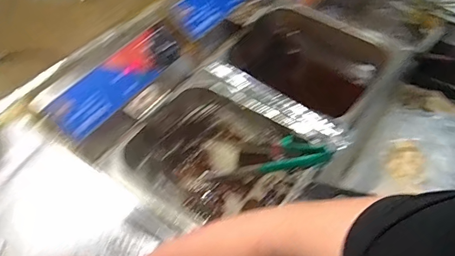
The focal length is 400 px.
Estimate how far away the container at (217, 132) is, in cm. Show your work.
Endpoints: (171, 229), (285, 122)
True span ≈ 29.5 cm
Apparent span = √((285 − 171)² + (229 − 122)²) = 156 px
Depth = focal length × true span ÷ apparent span = 400 × 29.5 ÷ 156 = 75.6 cm
